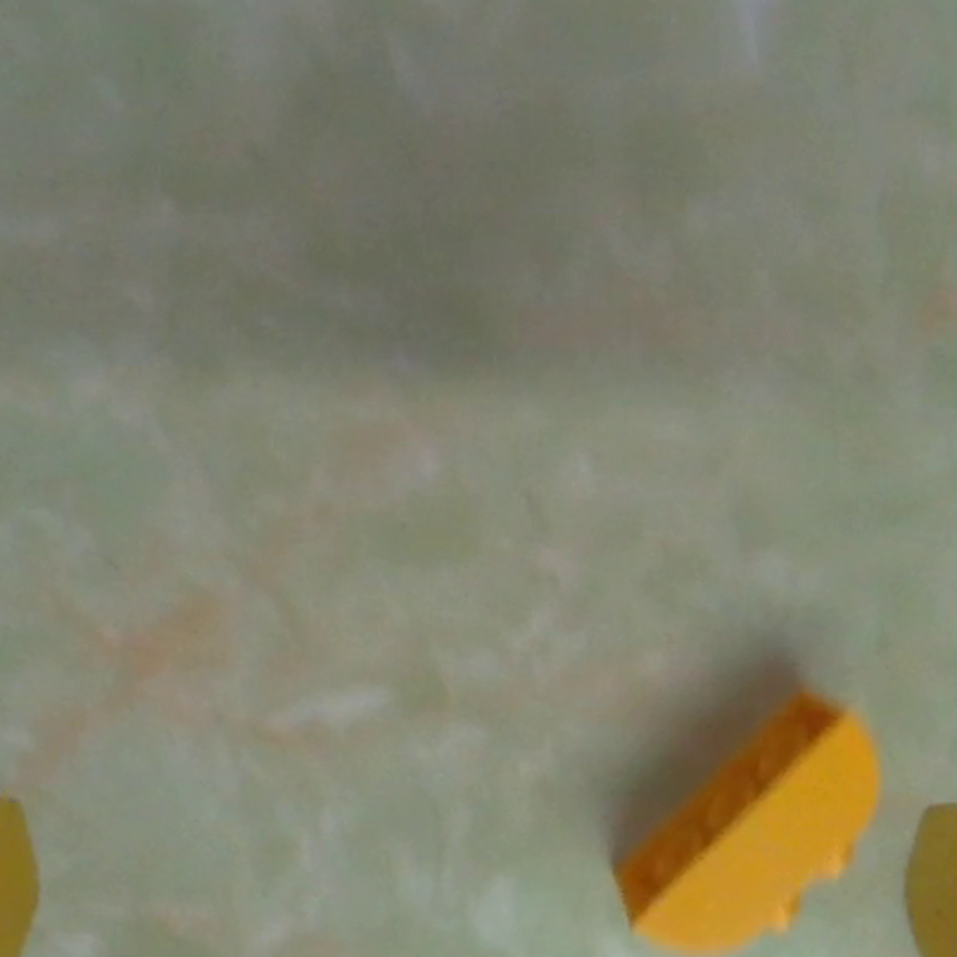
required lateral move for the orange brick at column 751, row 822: right
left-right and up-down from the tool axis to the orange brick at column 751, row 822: right 58 mm, down 80 mm
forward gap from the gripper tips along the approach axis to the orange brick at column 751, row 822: 68 mm
